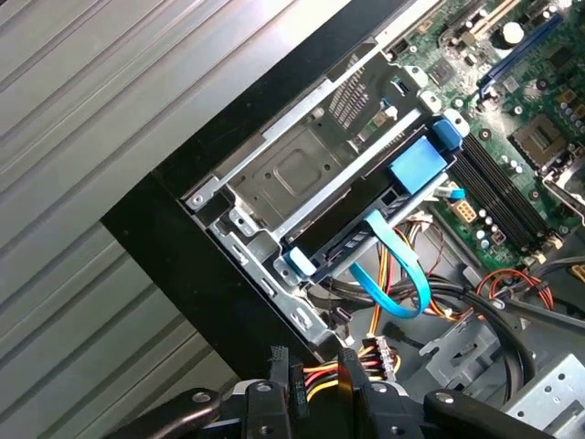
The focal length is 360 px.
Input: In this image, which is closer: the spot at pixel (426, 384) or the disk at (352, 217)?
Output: disk at (352, 217)
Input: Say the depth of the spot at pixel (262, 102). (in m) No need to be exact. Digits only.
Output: 0.18
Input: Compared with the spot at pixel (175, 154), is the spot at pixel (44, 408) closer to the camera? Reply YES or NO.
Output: NO
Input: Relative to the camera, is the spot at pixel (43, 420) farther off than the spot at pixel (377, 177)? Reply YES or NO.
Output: YES
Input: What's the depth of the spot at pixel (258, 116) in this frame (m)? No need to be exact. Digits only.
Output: 0.18
